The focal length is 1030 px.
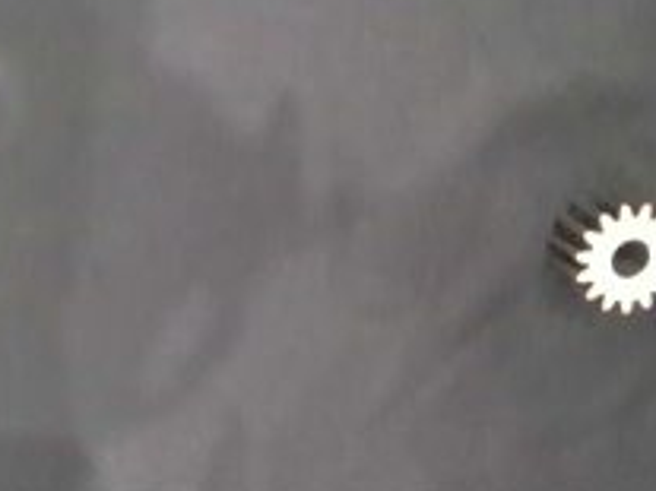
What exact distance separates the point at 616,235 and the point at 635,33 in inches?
2.99

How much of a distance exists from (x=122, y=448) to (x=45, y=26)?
0.164 meters

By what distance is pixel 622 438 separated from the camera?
442 mm

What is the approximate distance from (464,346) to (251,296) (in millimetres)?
89

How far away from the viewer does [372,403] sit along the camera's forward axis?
0.414m

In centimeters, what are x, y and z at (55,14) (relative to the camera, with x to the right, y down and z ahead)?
(-9.5, -8.0, 34.9)

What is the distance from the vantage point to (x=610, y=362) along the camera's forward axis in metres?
0.431

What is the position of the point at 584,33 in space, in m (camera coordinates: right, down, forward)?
(0.093, -0.078, 0.393)

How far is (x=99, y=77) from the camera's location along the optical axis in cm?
35.8

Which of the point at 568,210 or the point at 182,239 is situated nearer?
the point at 182,239

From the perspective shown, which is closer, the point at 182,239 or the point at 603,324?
the point at 182,239

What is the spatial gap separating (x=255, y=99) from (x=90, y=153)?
6.2cm

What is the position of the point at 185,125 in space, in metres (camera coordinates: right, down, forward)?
(-0.052, -0.043, 0.369)

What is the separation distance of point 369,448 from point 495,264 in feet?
0.293

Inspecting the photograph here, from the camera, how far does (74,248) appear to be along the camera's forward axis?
372 mm

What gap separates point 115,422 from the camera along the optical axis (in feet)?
1.293

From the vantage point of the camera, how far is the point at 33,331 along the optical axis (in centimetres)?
37.7

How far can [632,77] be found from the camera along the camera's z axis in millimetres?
401

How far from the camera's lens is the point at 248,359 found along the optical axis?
398mm

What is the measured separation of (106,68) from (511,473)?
0.767 ft
